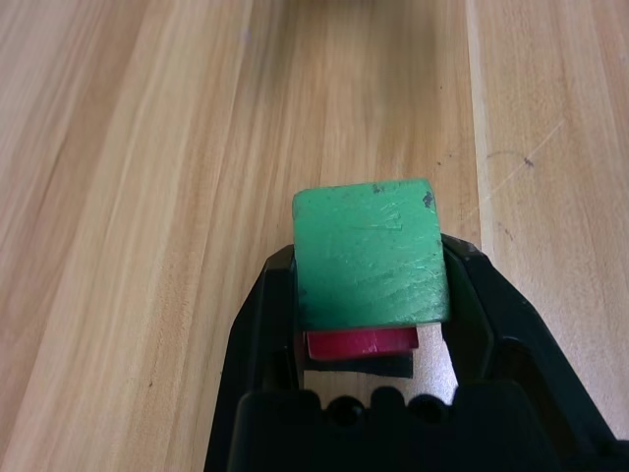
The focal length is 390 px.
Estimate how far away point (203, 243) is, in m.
0.205
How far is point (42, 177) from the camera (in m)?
0.228
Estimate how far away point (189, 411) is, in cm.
17.8
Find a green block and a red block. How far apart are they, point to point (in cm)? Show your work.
Green block: at (368, 238), depth ≈ 11.4 cm
Red block: at (357, 343), depth ≈ 11.5 cm
Difference in the image plane ≈ 3.1 cm
Depth difference = 11.5 − 11.4 = 0.1 cm
Distance = √(difference in the image plane² + depth difference²) = √(3.1² + 0.1²) = 3.1 cm
